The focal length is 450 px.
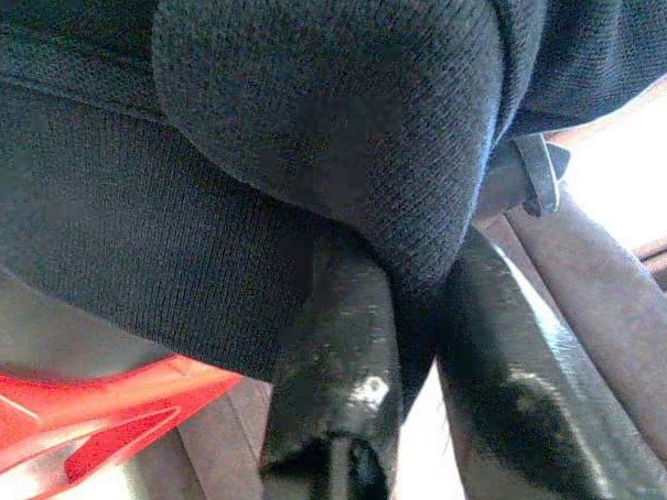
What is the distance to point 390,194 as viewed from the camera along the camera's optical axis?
0.064 metres

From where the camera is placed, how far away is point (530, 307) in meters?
0.061

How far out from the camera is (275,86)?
0.065 metres

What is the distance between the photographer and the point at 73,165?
10.0 cm

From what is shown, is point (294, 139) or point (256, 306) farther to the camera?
point (256, 306)

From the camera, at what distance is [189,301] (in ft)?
0.343

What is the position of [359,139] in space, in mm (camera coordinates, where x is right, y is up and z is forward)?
(4, 16, 64)

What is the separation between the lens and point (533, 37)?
62 mm

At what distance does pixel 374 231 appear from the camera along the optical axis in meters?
0.067

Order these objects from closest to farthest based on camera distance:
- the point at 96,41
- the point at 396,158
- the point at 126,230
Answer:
the point at 396,158, the point at 96,41, the point at 126,230

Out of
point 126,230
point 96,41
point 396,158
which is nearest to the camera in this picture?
point 396,158

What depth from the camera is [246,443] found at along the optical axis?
573mm

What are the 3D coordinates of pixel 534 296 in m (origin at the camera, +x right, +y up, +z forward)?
(0.028, -0.007, 0.062)

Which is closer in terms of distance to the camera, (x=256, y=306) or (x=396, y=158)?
(x=396, y=158)

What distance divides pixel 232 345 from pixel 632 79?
10.9 centimetres

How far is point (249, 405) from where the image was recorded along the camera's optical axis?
58.2 cm

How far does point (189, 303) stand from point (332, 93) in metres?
0.064

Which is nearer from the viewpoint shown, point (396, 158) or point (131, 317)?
point (396, 158)

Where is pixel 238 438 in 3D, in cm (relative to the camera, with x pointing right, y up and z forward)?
(-12.5, -24.9, 57.9)

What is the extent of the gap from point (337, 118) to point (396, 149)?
0.010m

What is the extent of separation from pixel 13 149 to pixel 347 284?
0.301 feet

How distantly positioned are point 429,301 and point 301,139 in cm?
3.3
